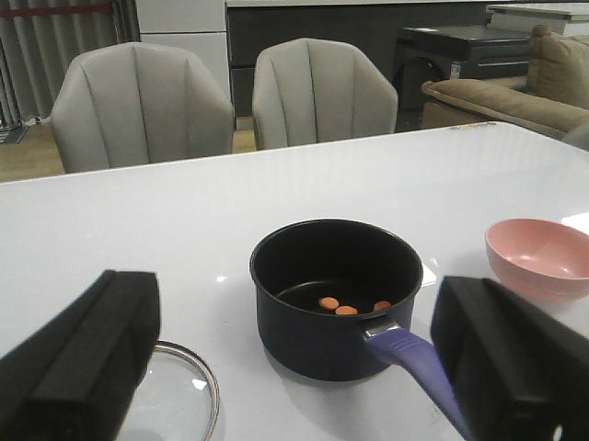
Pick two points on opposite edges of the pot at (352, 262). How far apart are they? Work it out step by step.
Physical size ≈ 15.3 cm
Edges: (346, 380), (400, 239)
Size in the image = √((400 − 346)² + (380 − 239)²) = 151 px
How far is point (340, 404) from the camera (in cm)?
40.4
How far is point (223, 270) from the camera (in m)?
0.584
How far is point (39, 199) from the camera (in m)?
0.767
